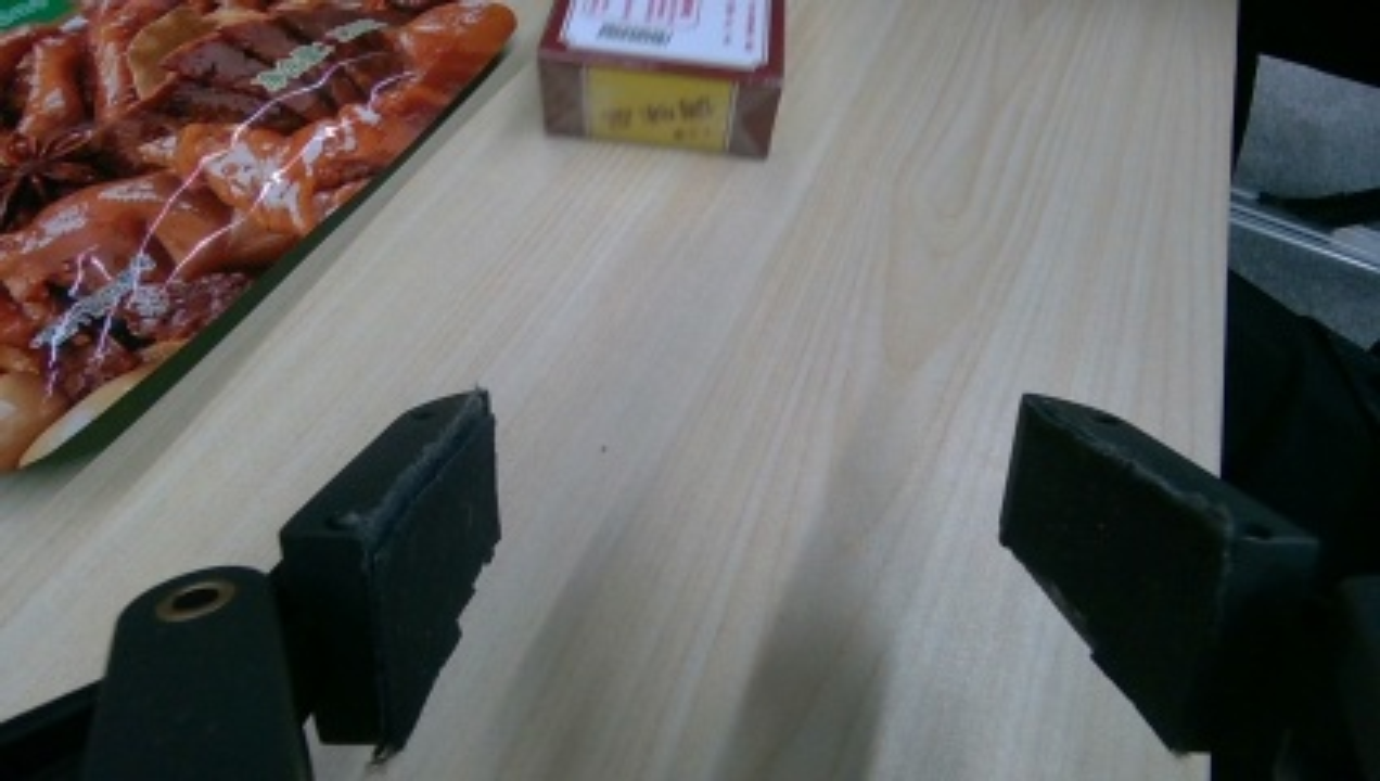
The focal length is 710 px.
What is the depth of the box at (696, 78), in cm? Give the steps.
Real size: about 5.8 cm
Edges: (541, 78), (782, 78)
Size in the image = 782 - 541 = 241 px
Depth = focal length * real size / size in the image = 710 * 5.8 / 241 = 17.1 cm
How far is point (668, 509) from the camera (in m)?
0.134
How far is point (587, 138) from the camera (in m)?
0.184
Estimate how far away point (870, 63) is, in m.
0.212
